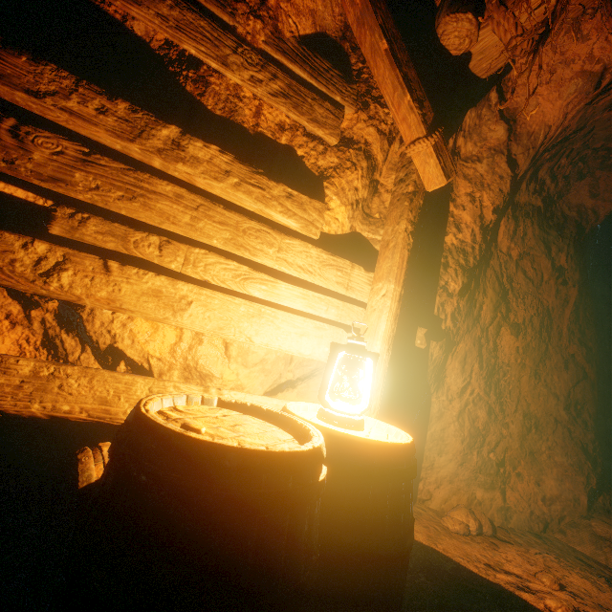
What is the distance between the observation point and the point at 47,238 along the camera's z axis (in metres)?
1.76

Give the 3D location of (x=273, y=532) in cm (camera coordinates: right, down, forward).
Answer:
(-8, 54, 73)

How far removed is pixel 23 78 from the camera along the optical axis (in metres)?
1.36

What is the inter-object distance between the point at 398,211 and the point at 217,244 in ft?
4.11

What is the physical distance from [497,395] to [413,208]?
282 centimetres

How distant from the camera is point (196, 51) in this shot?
1.73m

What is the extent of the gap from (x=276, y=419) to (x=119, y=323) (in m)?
1.27

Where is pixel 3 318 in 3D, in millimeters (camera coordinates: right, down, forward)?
(-1754, 75, 1773)

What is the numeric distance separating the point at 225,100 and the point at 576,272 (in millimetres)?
4683

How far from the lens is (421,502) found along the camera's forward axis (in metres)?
3.41

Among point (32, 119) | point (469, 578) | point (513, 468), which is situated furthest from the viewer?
point (513, 468)

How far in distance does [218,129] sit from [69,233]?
106cm

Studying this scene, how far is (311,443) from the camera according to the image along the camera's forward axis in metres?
0.92

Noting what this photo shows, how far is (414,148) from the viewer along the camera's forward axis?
6.67 ft

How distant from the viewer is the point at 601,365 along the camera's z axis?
4.66 m

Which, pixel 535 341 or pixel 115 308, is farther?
pixel 535 341

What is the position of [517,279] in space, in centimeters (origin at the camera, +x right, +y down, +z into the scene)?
(258, -32, 372)

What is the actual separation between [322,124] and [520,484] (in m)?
4.38

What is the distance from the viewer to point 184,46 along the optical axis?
171cm

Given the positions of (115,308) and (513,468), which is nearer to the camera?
(115,308)

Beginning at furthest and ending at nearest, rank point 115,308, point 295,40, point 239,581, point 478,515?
point 478,515
point 295,40
point 115,308
point 239,581

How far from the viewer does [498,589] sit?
224 cm

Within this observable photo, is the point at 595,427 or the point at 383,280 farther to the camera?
the point at 595,427
